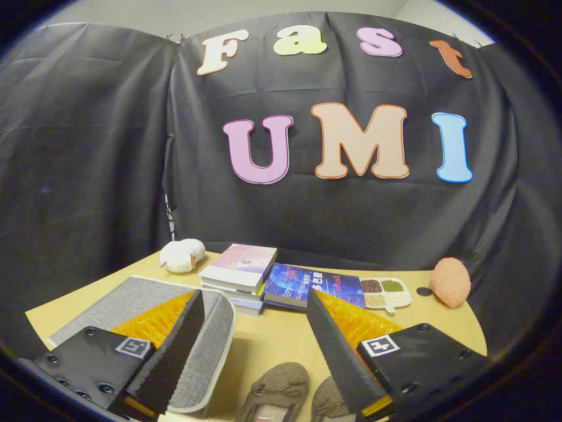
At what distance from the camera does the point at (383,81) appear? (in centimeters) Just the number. 61.6
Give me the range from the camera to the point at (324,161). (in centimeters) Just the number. 77.5
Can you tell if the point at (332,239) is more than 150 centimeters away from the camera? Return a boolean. false
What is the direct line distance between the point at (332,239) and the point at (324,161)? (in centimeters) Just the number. 35.5
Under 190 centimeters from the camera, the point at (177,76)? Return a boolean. true
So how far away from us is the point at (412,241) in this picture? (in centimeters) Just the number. 75.2
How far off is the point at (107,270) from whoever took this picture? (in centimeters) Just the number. 64.6
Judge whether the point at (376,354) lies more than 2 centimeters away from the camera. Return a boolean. true
